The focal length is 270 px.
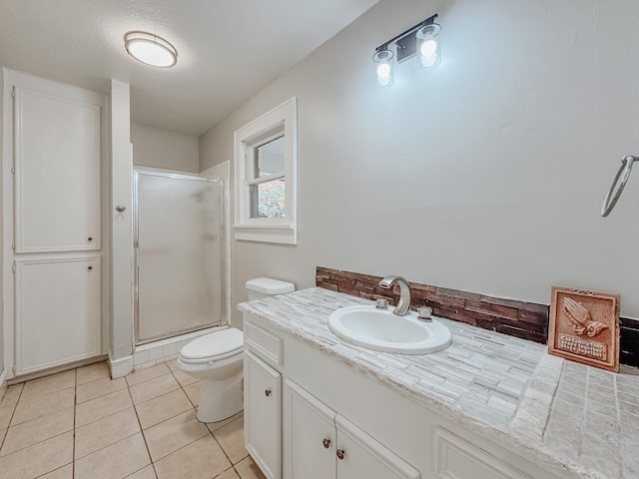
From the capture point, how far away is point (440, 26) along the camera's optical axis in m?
1.12

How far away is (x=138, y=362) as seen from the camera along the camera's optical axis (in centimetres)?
225

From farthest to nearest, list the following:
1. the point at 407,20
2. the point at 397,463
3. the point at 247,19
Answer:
the point at 247,19 > the point at 407,20 > the point at 397,463

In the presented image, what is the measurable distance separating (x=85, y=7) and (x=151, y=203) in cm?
135

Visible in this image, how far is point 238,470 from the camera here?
131cm

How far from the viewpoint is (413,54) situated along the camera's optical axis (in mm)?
1217

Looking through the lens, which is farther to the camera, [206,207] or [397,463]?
[206,207]

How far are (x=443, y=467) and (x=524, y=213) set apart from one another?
2.68 feet

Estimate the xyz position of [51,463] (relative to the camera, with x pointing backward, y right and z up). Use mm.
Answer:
(-1331, -1339, -1119)

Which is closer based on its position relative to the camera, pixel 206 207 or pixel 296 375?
pixel 296 375

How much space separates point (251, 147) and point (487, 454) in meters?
2.57

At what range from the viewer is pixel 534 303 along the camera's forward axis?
2.99 ft

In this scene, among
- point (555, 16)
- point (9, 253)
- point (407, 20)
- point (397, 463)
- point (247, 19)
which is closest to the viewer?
point (397, 463)

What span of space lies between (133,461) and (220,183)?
2240 mm

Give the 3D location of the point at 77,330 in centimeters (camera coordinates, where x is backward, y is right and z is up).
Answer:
(-220, -200, -75)

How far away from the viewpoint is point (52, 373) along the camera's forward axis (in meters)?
2.15

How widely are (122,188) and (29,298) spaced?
1.07 m

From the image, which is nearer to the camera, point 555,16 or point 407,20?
point 555,16

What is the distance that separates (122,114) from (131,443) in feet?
7.50

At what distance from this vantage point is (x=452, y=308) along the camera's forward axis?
43.5 inches

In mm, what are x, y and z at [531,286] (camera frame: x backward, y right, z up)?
(-923, 735, -164)

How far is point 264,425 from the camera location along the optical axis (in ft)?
3.85

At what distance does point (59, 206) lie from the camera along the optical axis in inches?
83.5
